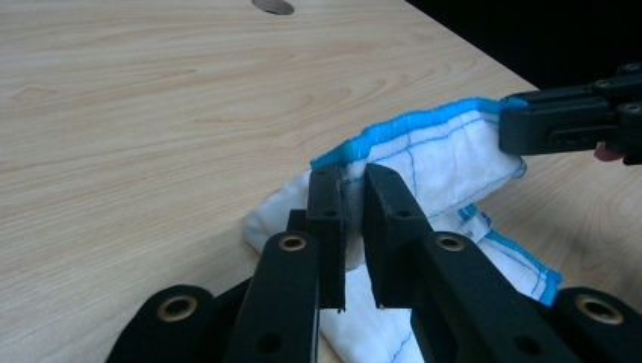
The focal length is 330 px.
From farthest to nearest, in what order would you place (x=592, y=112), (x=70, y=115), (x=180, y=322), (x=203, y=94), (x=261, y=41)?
(x=261, y=41) > (x=203, y=94) > (x=70, y=115) > (x=592, y=112) > (x=180, y=322)

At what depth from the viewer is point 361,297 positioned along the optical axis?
15.5 cm

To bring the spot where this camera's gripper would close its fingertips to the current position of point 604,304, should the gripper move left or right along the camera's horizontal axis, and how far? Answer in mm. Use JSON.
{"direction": "right", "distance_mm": 37}

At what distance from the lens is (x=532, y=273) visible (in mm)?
195

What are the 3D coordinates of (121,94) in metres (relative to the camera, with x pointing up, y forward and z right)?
(0.058, 0.218, -0.133)

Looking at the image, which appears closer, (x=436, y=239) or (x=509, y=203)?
(x=436, y=239)

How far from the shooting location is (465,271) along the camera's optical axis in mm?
60

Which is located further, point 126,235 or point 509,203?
point 509,203

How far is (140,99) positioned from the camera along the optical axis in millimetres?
220

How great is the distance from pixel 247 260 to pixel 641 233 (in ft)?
1.04

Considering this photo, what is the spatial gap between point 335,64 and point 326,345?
0.26 meters

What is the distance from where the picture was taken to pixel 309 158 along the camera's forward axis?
0.22 meters

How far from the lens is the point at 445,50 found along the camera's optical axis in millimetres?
420

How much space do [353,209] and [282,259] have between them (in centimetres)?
3.9

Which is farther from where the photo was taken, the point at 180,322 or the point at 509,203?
the point at 509,203

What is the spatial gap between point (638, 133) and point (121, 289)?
226mm

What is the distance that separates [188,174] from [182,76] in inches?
3.96

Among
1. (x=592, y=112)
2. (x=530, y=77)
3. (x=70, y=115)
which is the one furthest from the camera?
(x=530, y=77)

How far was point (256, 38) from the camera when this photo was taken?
0.32 m

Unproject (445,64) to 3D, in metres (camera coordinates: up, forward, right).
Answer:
(0.140, 0.391, 0.151)

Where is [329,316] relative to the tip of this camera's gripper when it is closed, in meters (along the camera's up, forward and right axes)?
(-0.055, 0.035, -0.006)

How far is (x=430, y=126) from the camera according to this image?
0.12 meters

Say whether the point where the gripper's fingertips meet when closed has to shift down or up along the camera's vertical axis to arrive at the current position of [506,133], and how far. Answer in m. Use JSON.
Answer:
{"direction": "up", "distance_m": 0.028}

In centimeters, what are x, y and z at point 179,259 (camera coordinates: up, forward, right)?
(-3.7, 15.5, -6.6)

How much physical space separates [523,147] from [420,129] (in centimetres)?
6.8

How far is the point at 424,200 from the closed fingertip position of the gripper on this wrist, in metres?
0.03

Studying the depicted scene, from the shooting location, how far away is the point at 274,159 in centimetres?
21.4
